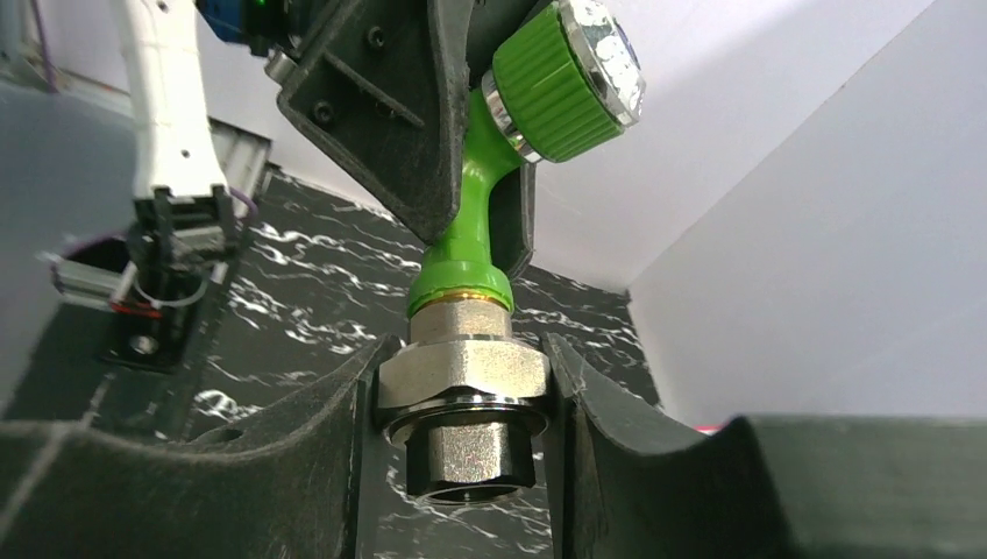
- width (the metal fitting seen at (463, 381)) (cm): 4
- the metal fitting seen at (463, 381) z-depth (cm): 10
